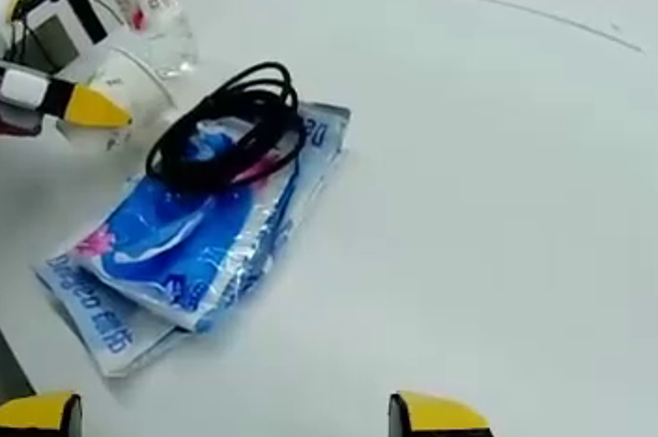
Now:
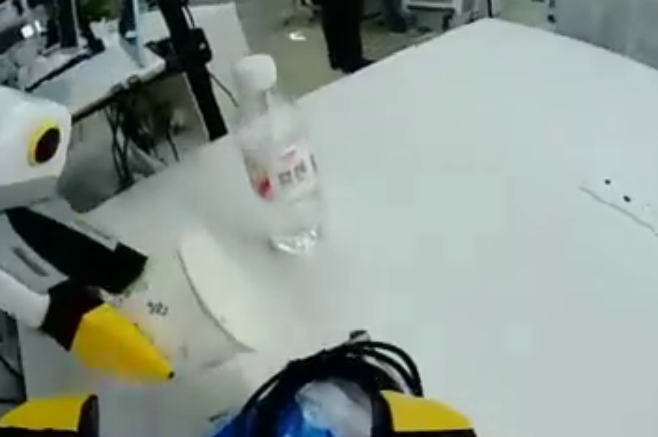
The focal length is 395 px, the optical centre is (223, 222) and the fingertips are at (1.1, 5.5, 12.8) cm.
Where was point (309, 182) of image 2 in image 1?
[175, 8]
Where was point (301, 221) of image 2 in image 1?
[175, 50]
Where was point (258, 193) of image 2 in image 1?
[135, 28]
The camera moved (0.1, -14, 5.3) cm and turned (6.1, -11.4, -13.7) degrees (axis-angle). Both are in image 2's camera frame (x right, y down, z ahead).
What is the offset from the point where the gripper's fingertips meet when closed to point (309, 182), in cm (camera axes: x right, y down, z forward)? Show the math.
Match in image 1: (175, 8)
Lens distortion: too large to triangulate
Estimated depth ≈ 31.5 cm
Right of the camera ≈ 7.0 cm
Down from the camera ≈ -3.3 cm
Offset = (right, down, depth) − fingertips = (7.0, -3.3, 31.5) − (1.1, 5.5, 12.8) = (5.9, -8.8, 18.7) cm
Would the fingertips close on that exact spot? no
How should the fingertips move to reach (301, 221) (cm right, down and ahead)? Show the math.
Match in image 1: (175, 50)
Lens distortion: too large to triangulate
Estimated depth ≈ 33.6 cm
Right of the camera = (x − centre x) × depth ÷ focal length = (301 − 223) × 33.6 ÷ 395 = 6.6 cm
Down from the camera = (y − centre y) × depth ÷ focal length = (221 − 222) × 33.6 ÷ 395 = -0.1 cm
Offset = (right, down, depth) − fingertips = (6.6, -0.1, 33.6) − (1.1, 5.5, 12.8) = (5.5, -5.6, 20.8) cm
Would the fingertips close on that exact spot? no
